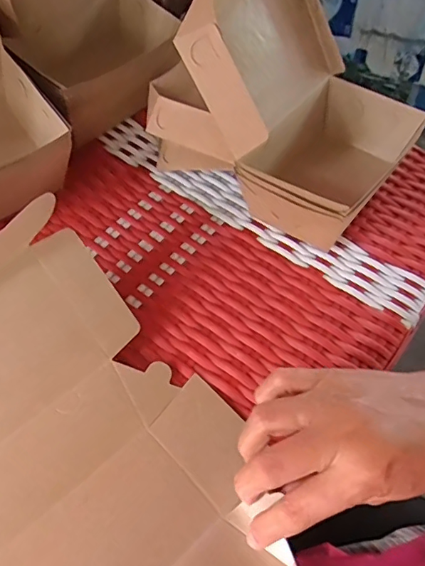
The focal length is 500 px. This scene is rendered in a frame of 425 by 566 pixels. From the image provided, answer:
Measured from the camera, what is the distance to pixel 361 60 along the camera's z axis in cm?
158.3

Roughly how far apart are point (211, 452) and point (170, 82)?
296 millimetres

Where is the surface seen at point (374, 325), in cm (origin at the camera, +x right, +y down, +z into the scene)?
(11.7, 3.1, 36.6)

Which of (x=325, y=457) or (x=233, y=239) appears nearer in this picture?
(x=325, y=457)

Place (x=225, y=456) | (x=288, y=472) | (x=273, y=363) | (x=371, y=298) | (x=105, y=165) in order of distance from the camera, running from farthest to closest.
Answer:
(x=105, y=165) → (x=371, y=298) → (x=273, y=363) → (x=225, y=456) → (x=288, y=472)

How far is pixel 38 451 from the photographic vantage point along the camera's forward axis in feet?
0.96

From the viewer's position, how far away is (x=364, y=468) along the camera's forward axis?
0.24 m

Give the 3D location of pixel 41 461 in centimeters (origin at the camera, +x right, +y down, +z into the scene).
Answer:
(-10.3, 10.8, 29.1)

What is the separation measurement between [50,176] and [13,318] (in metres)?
0.13

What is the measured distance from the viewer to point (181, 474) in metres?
0.29

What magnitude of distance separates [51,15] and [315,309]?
1.128 ft

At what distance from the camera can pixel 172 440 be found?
0.31m

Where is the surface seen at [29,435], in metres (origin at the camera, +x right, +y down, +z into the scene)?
(-0.112, 0.093, 0.296)

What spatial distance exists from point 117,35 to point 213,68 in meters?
0.20

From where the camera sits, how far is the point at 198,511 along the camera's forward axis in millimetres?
284

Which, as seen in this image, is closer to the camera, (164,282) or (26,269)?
(26,269)

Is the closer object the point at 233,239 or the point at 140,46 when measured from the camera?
the point at 233,239

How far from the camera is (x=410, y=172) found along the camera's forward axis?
1.514 feet

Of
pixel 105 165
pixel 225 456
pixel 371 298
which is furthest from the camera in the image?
pixel 105 165

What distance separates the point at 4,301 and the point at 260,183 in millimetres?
197

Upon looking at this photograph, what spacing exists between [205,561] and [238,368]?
0.12 metres

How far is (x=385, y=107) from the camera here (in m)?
0.43

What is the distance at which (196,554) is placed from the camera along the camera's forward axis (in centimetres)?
27.0
